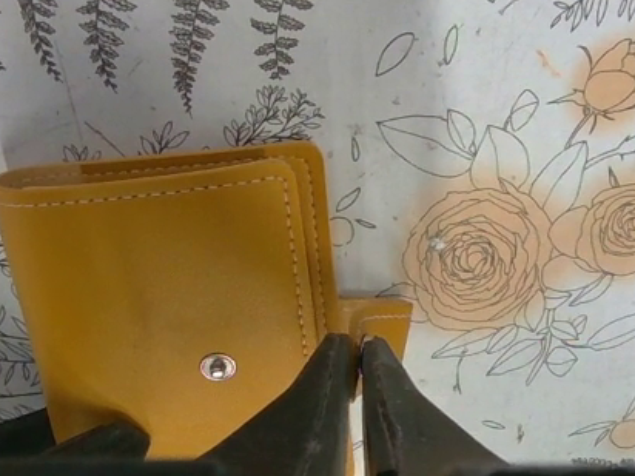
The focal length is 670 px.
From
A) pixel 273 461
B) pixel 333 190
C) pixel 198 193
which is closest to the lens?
pixel 273 461

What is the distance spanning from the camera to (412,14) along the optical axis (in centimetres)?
15.6

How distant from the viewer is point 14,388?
187 mm

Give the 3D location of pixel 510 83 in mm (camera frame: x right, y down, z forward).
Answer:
(47, -37, 161)

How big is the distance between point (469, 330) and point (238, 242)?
7.2cm

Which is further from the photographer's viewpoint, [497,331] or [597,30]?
[497,331]

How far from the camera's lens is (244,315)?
159mm

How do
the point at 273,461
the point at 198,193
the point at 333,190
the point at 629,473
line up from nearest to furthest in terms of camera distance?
the point at 629,473 → the point at 273,461 → the point at 198,193 → the point at 333,190

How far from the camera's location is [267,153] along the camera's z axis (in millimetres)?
159

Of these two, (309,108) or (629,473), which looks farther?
(309,108)

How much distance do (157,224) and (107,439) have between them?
0.058m

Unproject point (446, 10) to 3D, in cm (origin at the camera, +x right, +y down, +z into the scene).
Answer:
(3.0, -5.3, 15.6)

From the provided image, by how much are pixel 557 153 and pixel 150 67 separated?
10.1 cm

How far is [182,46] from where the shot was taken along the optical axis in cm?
15.8

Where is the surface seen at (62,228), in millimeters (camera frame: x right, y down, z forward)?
(-56, -2, 150)

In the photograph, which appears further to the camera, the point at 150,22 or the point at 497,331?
the point at 497,331

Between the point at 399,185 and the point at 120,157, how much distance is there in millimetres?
68

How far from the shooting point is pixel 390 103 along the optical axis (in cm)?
16.3

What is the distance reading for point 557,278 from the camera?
0.178 metres

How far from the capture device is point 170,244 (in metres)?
0.151

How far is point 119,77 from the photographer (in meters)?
0.160

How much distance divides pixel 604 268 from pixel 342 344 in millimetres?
83

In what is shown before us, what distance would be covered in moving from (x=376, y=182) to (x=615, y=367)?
0.090 metres
